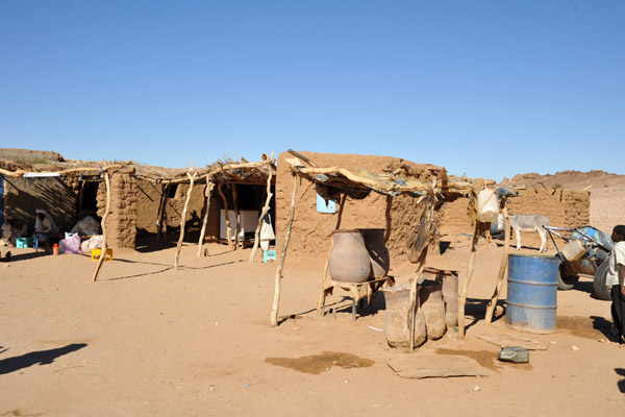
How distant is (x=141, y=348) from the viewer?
5379mm

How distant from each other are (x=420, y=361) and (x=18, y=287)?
25.3ft

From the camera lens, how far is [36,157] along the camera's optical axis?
19.6 metres

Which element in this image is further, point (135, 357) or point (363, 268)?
point (363, 268)

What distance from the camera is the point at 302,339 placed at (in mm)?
5859

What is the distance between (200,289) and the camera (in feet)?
29.7

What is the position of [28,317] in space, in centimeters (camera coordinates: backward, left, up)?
(-665, 405, -155)

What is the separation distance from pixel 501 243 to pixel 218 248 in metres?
10.5

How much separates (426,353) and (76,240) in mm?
10741

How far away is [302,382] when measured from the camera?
4406 mm

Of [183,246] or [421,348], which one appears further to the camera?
[183,246]

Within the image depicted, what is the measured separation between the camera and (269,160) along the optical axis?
10.7m

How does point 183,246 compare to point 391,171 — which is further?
point 183,246

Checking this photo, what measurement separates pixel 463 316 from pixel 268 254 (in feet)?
23.9

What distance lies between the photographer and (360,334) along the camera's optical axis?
6.06 metres

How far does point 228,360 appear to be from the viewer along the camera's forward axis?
5.03 m

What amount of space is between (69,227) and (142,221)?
2.46m

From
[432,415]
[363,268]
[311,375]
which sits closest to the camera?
[432,415]

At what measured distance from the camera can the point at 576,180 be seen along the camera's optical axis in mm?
45281

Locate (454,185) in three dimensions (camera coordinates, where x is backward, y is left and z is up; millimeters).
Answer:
(-5652, -1722, 284)

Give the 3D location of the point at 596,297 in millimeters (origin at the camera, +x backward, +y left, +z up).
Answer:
(-8773, -5335, -1674)

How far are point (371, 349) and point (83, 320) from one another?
4.09 m

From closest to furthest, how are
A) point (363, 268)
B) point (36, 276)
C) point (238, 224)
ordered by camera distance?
point (363, 268)
point (36, 276)
point (238, 224)
